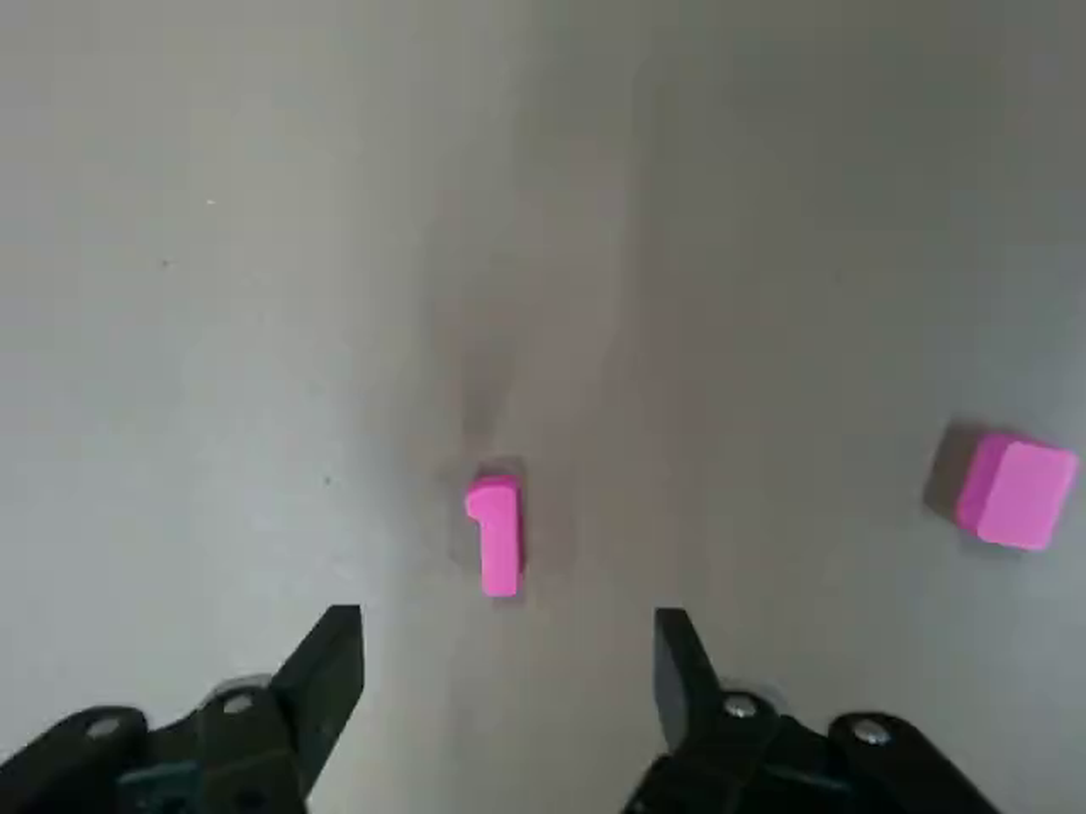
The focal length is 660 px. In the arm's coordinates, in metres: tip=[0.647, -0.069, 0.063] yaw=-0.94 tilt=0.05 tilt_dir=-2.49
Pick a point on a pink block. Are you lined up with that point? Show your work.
Pink block: at (1012, 494)
Going straight down, the gripper lands at: (523, 543)
Error right in the image ~ 0.150 m
Error up in the image ~ 0.018 m
Image right, in the arm's axes = (cos(yaw), sin(yaw)) = (cos(-0.94), sin(-0.94)) = (0.590, -0.808)
Image up, in the arm's axes = (-sin(yaw), cos(yaw)) = (0.808, 0.590)
Move = error right * image right + error up * image up = 0.150 * (0.590, -0.808) + 0.018 * (0.808, 0.590) = (0.103, -0.111) m
New position = tip + move = (0.647, -0.069) + (0.103, -0.111) = (0.750, -0.180) m
Distance to move = sqrt(0.103**2 + (-0.111)**2) = 0.151 m
Lined up (within 0.02 m)? 0.151 >= 0.02, so no
